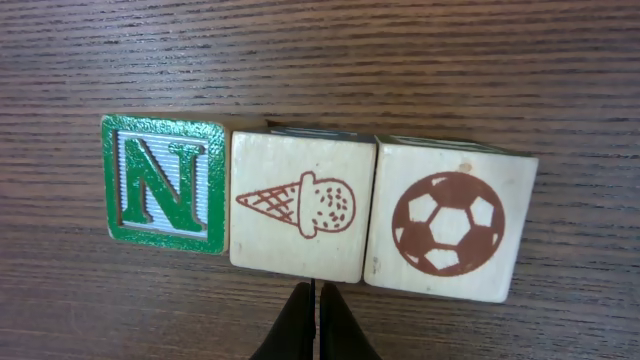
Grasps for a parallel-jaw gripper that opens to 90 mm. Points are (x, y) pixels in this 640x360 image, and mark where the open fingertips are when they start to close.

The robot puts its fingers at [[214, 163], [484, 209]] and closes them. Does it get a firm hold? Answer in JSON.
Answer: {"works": false, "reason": "finger_hits_object"}

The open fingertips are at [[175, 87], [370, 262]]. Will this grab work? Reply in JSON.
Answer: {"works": false, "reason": "finger_hits_object"}

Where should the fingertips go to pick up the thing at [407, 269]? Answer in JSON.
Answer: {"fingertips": [[275, 62], [405, 298]]}

